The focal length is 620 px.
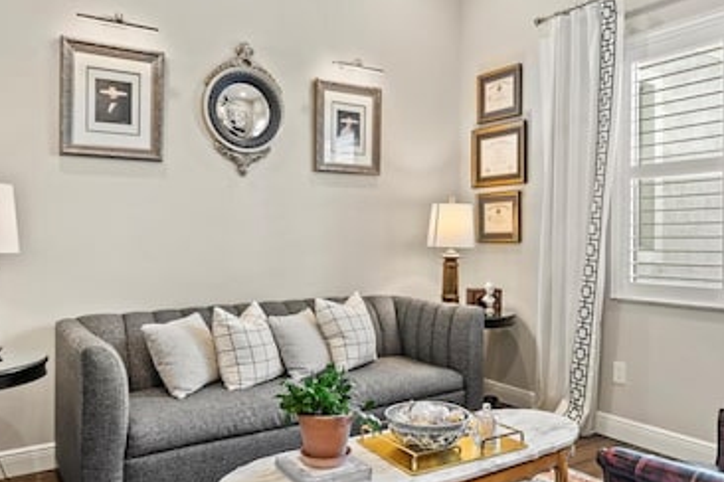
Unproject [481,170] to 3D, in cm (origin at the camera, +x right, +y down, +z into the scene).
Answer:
(88, -51, 453)

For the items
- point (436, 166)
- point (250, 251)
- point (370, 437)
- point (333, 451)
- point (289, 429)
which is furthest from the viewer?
point (436, 166)

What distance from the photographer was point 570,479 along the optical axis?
118 inches

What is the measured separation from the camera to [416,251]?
178 inches

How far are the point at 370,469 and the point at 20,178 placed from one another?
2.33 meters

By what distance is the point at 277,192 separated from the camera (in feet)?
12.8

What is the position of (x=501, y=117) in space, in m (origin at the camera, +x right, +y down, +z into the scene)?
(0.99, -0.87, 4.37)

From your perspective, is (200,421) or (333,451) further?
(200,421)

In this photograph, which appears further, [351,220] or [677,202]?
[351,220]

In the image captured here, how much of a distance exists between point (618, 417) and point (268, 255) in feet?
7.50

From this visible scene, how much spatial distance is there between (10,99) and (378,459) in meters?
2.51

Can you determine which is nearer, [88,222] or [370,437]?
[370,437]

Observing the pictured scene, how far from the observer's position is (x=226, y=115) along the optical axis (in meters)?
3.71

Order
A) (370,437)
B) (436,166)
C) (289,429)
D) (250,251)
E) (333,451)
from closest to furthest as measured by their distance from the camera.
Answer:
1. (333,451)
2. (370,437)
3. (289,429)
4. (250,251)
5. (436,166)

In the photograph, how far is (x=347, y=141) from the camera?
4.20 meters

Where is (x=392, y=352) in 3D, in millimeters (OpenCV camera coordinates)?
(198, 708, 3937)

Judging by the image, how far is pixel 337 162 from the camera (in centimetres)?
414

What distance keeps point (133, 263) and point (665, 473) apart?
9.37 feet

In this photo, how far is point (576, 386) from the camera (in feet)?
11.9

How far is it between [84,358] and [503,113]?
123 inches

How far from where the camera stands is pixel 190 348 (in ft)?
9.94

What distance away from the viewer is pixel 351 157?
4207 millimetres

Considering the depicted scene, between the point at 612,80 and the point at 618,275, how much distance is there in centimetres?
112
